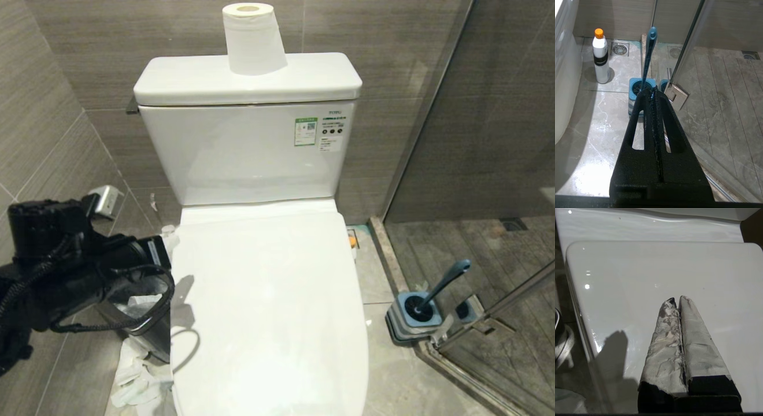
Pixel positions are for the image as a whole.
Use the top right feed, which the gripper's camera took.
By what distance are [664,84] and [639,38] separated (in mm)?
574

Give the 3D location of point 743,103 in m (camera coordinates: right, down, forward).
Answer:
(0.185, -0.001, 0.445)

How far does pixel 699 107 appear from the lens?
1.714 ft

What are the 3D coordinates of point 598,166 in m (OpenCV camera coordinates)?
(-0.229, 0.239, 0.684)

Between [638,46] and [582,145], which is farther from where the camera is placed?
[638,46]

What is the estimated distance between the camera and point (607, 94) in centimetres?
85.2

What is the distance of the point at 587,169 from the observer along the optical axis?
66.9 cm

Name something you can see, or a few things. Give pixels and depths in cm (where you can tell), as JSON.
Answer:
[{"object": "brush handle", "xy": [649, 55]}, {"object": "orange cap", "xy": [599, 33], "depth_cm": 67.2}]

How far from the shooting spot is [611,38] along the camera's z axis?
1.037 meters

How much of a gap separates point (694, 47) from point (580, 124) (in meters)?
0.569

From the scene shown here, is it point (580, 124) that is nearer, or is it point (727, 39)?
point (727, 39)

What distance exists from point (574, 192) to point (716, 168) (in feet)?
1.674

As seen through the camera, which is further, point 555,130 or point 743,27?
point 555,130

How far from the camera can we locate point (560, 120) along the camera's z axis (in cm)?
70.2

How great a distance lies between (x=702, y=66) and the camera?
0.430m

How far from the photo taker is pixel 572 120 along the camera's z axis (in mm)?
748

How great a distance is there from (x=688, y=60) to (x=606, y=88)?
530 mm

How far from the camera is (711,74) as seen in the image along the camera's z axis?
42.9cm
